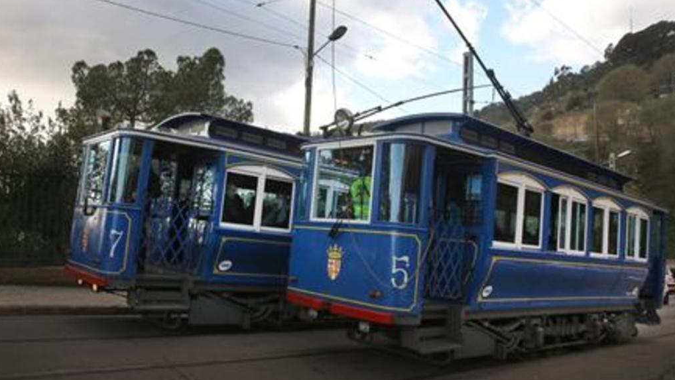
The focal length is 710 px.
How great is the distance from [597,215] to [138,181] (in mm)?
8096

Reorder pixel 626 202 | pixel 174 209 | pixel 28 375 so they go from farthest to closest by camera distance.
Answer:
pixel 626 202 > pixel 174 209 > pixel 28 375

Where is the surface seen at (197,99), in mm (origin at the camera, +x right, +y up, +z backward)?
(-4907, 3170, -25076)

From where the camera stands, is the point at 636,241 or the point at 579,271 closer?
the point at 579,271

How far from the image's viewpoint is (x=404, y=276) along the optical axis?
8786 millimetres

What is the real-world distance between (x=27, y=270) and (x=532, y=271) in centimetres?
1142

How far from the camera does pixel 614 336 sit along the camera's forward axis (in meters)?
14.7

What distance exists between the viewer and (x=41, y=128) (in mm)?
19527

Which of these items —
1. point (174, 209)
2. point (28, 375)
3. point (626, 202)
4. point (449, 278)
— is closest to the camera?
point (28, 375)

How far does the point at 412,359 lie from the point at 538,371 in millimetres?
1870

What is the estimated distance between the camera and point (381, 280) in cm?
882

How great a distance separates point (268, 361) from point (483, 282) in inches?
124

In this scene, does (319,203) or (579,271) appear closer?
(319,203)

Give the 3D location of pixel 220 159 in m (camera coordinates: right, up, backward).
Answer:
(-1.95, 0.51, -11.89)

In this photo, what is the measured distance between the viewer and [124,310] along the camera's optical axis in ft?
45.3

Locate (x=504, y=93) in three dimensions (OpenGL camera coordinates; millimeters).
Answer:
(3238, 1880, -13860)

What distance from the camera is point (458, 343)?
31.6ft

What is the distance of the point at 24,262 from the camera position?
1677 cm

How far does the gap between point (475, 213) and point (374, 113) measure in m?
9.29

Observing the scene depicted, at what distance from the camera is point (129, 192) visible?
36.3 ft

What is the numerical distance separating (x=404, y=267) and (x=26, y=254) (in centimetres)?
1150

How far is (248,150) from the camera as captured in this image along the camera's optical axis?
40.1 ft

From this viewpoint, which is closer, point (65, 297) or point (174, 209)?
point (174, 209)
